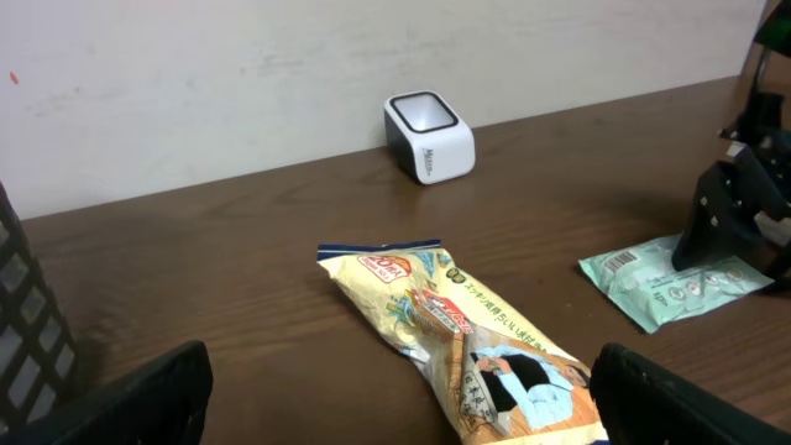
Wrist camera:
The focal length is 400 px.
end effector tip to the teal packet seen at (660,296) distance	29.9 cm
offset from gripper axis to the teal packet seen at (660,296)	right by 20.5 cm; down by 11.6 cm
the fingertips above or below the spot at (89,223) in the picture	below
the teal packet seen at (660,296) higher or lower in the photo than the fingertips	higher
